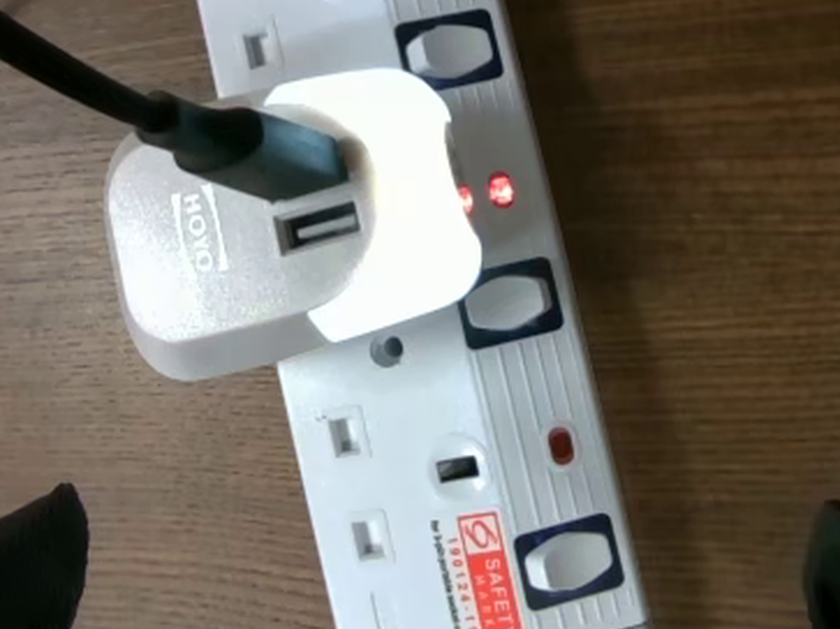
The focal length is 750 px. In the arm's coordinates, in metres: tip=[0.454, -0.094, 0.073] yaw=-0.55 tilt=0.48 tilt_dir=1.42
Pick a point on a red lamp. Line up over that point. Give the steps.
Red lamp: pixel (505, 193)
Where the gripper would land: (505, 435)
Offset right in the image ≈ 0.000 m
Offset up in the image ≈ 0.050 m
Image right, in the arm's axes = (cos(yaw), sin(yaw)) = (cos(-0.55), sin(-0.55)) = (0.853, -0.523)
Image up, in the arm's axes = (-sin(yaw), cos(yaw)) = (0.523, 0.853)
Move = offset right × image right + offset up × image up = 0.000 × (0.853, -0.523) + 0.050 × (0.523, 0.853) = (0.026, 0.043) m
Goal = tip + move = (0.454, -0.094) + (0.026, 0.043) = (0.480, -0.051) m
Distance to move = √(0.026² + 0.043²) = 0.050 m
Lined up before the move (within 0.02 m)? 0.050 ≥ 0.02, so no
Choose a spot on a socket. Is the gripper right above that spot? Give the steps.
Socket: pixel (410, 428)
Where the gripper would land: (505, 435)
Offset right in the image ≈ -0.019 m
Offset up in the image ≈ 0.001 m
Image right, in the arm's axes = (cos(yaw), sin(yaw)) = (cos(-0.55), sin(-0.55)) = (0.853, -0.523)
Image up, in the arm's axes = (-sin(yaw), cos(yaw)) = (0.523, 0.853)
Move = offset right × image right + offset up × image up = -0.019 × (0.853, -0.523) + 0.001 × (0.523, 0.853) = (-0.016, 0.011) m
Goal = tip + move = (0.454, -0.094) + (-0.016, 0.011) = (0.438, -0.083) m
Distance to move = √((-0.016)² + 0.011²) = 0.019 m
Lined up (within 0.02 m)? 0.019 < 0.02, so yes
